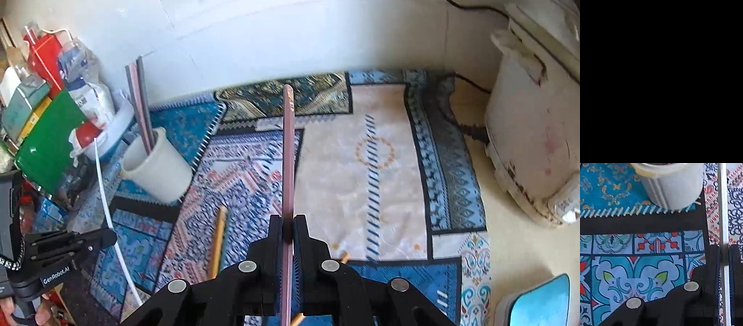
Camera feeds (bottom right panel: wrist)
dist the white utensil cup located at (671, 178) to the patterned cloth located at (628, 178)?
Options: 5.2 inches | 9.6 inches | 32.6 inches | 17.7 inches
5.2 inches
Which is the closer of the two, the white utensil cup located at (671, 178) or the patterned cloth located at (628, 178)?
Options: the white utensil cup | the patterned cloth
the white utensil cup
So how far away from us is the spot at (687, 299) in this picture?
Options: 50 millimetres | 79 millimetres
79 millimetres
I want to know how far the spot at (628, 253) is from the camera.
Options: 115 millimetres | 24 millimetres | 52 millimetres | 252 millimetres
252 millimetres
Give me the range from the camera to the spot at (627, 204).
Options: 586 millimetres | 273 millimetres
273 millimetres
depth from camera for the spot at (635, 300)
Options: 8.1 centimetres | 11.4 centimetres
8.1 centimetres
